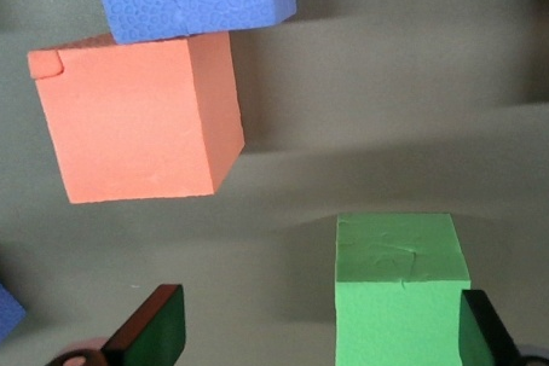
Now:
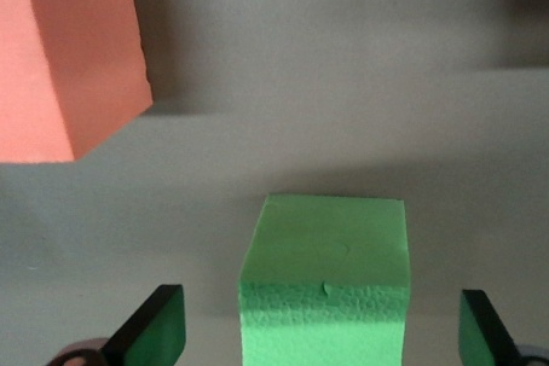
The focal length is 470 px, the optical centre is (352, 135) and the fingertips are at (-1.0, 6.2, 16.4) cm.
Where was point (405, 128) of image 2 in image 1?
[450, 154]
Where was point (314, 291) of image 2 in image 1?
[395, 288]
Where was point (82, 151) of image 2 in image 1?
[215, 186]
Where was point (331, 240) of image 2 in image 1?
[400, 248]
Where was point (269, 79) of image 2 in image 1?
[340, 120]
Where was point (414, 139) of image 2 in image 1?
[457, 163]
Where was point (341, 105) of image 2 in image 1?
[398, 138]
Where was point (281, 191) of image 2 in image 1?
[348, 210]
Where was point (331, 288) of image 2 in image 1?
[409, 284]
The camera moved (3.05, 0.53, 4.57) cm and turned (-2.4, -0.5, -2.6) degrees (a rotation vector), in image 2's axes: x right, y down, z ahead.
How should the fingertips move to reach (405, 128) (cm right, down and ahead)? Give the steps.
Same point in image 1: (450, 154)
Lens distortion: small
With the camera's turn undone = (450, 154) rotated by (2.4, 0.5, 2.6) degrees = (454, 139)
Parallax in x = 454 - 405 = 49 px
Pixels from centre = 454 - 352 = 102 px
Depth = (focal length * move right - pixels from centre * move ahead) / parallax = (470 * 3.05 - 102 * 4.57) / 49 = (1433.5 - 466.14) / 49 = 967.36 / 49 = 19.7 cm
Right of the camera = (x - centre x) * depth / focal length = (405 - 352) * 19.7 / 470 = 2.2 cm
Down from the camera = (y - centre y) * depth / focal length = (128 - 135) * 19.7 / 470 = -0.3 cm
From the fingertips = (right, down, depth) - fingertips = (2.2, -0.3, 19.7) - (-1.0, 6.2, 16.4) = (3.2, -6.5, 3.3) cm
Between the fingers? no
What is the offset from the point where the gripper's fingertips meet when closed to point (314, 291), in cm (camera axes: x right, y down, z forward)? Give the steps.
Same point in image 1: (395, 288)
Lens distortion: small
With the camera's turn undone = (395, 288) rotated by (2.4, 0.5, 2.6) degrees = (392, 268)
Parallax in x = 392 - 314 = 78 px
Pixels from centre = 392 - 352 = 40 px
Depth = (focal length * move right - pixels from centre * move ahead) / parallax = (470 * 3.05 - 40 * 4.57) / 78 = (1433.5 - 182.8) / 78 = 1250.7 / 78 = 16.0 cm
Right of the camera = (x - centre x) * depth / focal length = (314 - 352) * 16.0 / 470 = -1.3 cm
Down from the camera = (y - centre y) * depth / focal length = (291 - 135) * 16.0 / 470 = 5.3 cm
From the fingertips = (right, down, depth) - fingertips = (-1.3, 5.3, 16.0) - (-1.0, 6.2, 16.4) = (-0.3, -0.9, -0.4) cm
Between the fingers? yes
